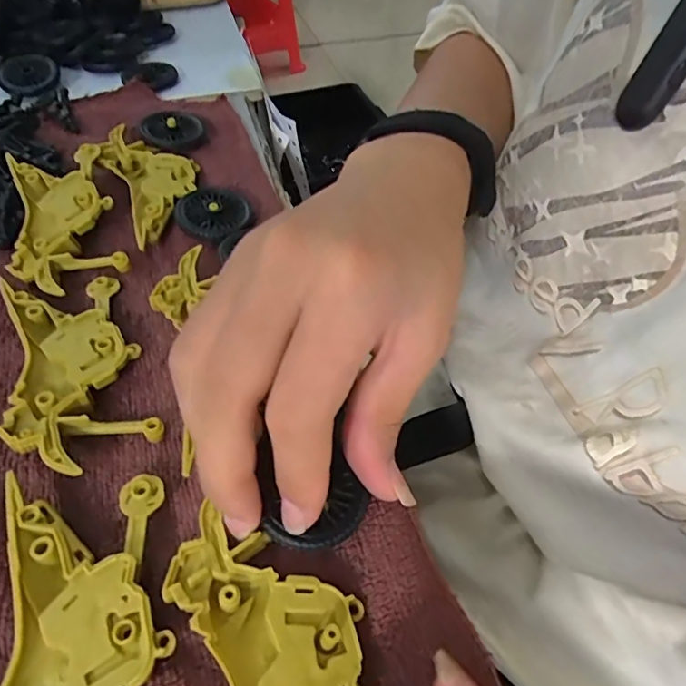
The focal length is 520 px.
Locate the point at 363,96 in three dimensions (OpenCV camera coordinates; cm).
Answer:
(4.8, -59.5, 125.1)

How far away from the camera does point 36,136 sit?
0.989 feet

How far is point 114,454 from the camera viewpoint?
0.604 feet

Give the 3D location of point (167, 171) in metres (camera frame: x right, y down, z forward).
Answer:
(-0.097, -0.095, 0.281)

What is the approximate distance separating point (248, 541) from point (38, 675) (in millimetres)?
63

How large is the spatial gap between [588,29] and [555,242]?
0.079 metres

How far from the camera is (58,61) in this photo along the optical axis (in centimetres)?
37.6

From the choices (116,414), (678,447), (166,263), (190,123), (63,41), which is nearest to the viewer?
(678,447)

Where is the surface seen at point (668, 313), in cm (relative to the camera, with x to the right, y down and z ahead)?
(11.6, -1.1, 19.0)

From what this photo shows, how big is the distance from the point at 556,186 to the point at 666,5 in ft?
0.213

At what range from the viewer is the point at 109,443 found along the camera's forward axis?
18.6cm

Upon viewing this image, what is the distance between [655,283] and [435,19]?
22.3 cm

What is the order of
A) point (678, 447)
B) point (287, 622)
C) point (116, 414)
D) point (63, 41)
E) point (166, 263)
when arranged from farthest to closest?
1. point (63, 41)
2. point (166, 263)
3. point (116, 414)
4. point (678, 447)
5. point (287, 622)

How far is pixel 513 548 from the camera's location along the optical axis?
26.1 centimetres

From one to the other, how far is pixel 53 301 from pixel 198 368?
0.410 ft

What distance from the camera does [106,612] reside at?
0.143 meters

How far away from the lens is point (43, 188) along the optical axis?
264 mm

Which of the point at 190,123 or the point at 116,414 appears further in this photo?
the point at 190,123

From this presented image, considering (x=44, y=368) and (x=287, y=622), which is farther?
(x=44, y=368)

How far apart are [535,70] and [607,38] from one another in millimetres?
101

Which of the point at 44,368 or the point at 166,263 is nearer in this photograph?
the point at 44,368

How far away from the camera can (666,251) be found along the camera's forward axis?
0.185 meters

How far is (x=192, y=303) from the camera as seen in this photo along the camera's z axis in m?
0.214
